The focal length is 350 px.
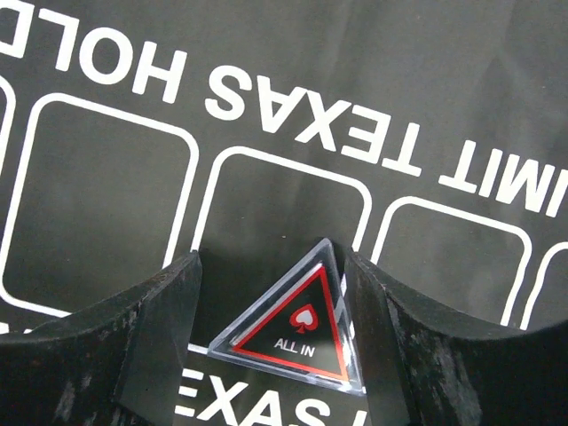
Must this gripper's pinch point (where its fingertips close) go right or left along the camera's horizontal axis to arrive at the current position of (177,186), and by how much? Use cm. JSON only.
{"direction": "left", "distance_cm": 4.1}

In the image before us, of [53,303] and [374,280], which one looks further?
[53,303]

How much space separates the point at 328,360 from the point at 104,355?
0.113m

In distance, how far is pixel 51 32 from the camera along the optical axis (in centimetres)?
14.2

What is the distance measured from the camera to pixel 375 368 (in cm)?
10.3

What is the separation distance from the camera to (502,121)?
6.10 inches

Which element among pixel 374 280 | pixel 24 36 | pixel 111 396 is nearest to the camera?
pixel 111 396

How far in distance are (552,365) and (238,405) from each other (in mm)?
150

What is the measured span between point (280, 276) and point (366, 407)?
0.076m

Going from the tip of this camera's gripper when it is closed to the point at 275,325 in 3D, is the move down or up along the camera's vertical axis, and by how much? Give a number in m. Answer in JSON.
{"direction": "down", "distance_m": 0.030}

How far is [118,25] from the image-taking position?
143 millimetres

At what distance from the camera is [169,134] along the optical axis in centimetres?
14.8

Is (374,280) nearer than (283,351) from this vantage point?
Yes

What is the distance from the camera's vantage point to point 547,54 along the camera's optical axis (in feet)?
0.503

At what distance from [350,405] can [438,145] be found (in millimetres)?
127

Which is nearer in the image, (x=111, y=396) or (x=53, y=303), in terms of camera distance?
(x=111, y=396)

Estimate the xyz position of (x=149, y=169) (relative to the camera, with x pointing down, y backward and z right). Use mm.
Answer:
(-20, -149, -59)

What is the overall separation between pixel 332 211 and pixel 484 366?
0.357 ft

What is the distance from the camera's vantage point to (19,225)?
0.488 ft

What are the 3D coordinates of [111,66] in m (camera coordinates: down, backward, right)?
(-0.062, -0.145, -0.073)

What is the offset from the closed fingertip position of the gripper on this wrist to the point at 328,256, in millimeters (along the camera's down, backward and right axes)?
(-1, -7, 25)

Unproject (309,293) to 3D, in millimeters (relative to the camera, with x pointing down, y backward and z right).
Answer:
(35, -157, 10)

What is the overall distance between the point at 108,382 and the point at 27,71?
138 mm

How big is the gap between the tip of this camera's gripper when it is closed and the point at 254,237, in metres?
0.014

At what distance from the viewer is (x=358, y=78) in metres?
0.150

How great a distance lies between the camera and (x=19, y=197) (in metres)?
0.148

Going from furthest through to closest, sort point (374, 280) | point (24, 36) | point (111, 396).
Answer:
1. point (24, 36)
2. point (374, 280)
3. point (111, 396)
